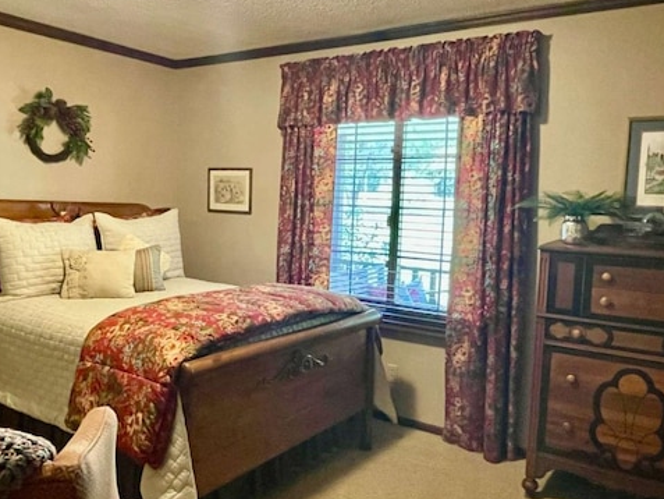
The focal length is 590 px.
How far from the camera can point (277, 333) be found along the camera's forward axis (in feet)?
8.35

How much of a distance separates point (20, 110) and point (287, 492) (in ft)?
8.83

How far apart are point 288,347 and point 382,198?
1.41m

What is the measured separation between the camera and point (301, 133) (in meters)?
3.79

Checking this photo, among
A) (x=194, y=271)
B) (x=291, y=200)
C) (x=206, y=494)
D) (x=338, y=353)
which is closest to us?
(x=206, y=494)

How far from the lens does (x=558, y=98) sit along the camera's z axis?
3.06 m

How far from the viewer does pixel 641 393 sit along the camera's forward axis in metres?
2.49

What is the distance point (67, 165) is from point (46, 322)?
158cm

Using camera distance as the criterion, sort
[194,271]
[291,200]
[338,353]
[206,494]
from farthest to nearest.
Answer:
[194,271]
[291,200]
[338,353]
[206,494]

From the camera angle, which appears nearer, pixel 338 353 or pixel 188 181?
pixel 338 353

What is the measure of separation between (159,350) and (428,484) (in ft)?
4.95

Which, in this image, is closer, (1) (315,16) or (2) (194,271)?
(1) (315,16)

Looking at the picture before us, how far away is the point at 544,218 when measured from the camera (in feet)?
9.68

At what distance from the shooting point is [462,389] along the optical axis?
10.6 feet

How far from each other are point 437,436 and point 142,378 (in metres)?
1.96

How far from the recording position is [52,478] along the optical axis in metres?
0.90

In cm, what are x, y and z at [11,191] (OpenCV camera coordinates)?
(-194, -35, 350)

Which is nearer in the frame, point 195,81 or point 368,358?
point 368,358

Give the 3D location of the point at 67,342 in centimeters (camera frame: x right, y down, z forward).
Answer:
(-111, 39, 243)

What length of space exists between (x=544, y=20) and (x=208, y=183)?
2487 mm

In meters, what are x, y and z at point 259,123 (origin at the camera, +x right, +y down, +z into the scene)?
(-0.50, -0.87, 4.06)

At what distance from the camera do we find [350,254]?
376 centimetres

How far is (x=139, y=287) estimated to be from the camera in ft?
10.6
